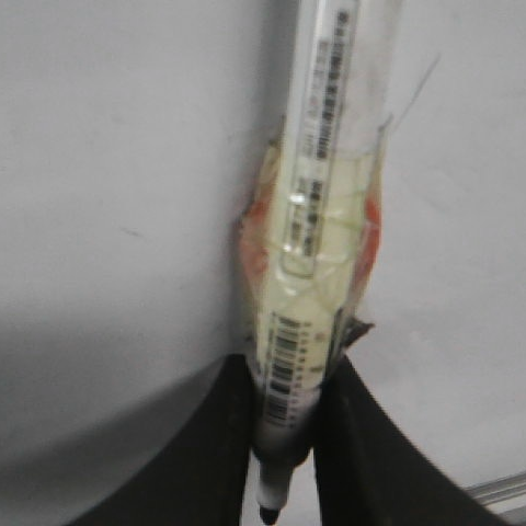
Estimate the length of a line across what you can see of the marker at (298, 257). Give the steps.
Physical span ≈ 2.7 cm
Edges: (240, 252), (371, 265)
Span in the image = √((371 − 240)² + (265 − 252)²) = 132 px
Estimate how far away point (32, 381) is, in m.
0.118
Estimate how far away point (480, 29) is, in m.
0.111
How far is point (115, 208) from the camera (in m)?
0.106
